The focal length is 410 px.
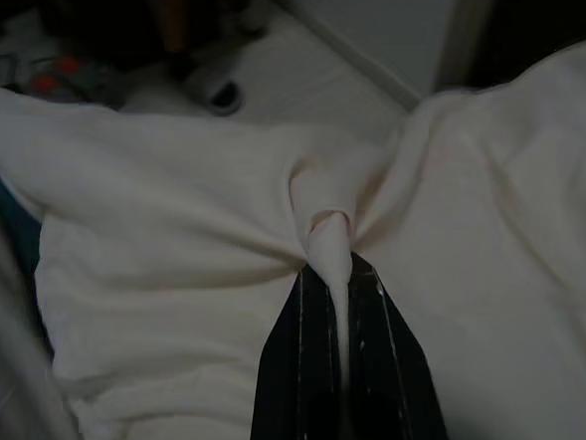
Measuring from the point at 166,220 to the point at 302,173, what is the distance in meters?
0.043

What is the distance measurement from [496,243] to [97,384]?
12.4 centimetres

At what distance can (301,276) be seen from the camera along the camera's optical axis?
9.0 centimetres

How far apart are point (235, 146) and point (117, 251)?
5.0 cm

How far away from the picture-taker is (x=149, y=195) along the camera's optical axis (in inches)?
5.00

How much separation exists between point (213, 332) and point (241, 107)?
1069 mm

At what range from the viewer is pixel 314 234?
0.093 meters

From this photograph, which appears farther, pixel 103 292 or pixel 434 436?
pixel 103 292

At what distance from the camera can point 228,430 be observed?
105 millimetres

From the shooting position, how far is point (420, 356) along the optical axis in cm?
7.3

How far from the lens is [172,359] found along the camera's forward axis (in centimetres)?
11.8

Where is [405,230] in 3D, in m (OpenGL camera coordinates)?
(0.034, -0.003, -0.122)

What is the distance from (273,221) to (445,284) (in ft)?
0.166

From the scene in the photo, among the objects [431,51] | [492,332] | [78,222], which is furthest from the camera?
[431,51]

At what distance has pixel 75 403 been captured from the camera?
0.401 feet

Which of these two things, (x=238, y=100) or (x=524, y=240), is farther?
(x=238, y=100)

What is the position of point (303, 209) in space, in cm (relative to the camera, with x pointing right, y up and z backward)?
(0.3, 0.3, -10.6)

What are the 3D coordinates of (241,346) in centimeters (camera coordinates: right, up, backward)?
(-1.4, -3.5, -11.3)

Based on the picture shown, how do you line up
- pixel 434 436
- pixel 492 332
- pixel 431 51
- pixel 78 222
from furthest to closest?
1. pixel 431 51
2. pixel 78 222
3. pixel 492 332
4. pixel 434 436

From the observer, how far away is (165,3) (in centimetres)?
82.8

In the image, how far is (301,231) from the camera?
10.1 cm

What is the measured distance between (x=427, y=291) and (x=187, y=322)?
0.069 metres

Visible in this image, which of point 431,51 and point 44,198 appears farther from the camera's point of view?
point 431,51
